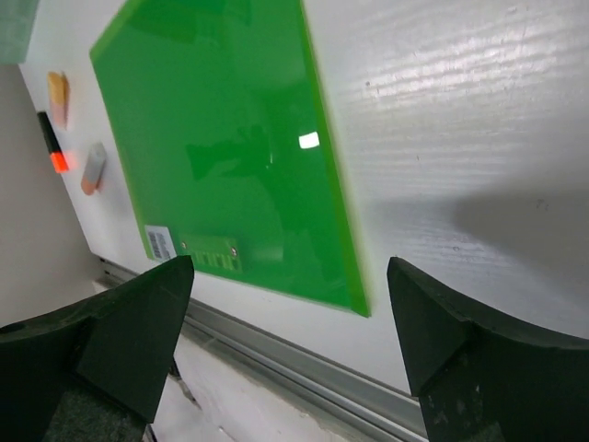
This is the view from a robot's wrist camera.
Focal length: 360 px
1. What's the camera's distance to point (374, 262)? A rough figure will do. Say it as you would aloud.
nineteen centimetres
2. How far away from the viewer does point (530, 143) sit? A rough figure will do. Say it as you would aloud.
twelve centimetres
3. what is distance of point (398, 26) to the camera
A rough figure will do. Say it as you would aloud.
fourteen centimetres
